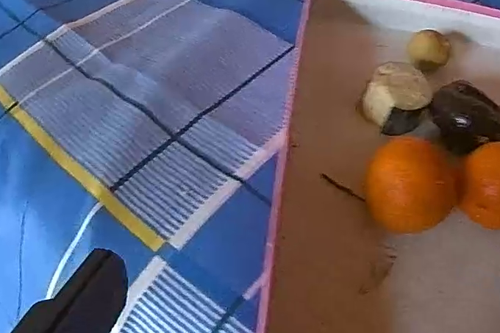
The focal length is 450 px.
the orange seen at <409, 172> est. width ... 3.7 cm
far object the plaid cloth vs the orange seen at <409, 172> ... the plaid cloth
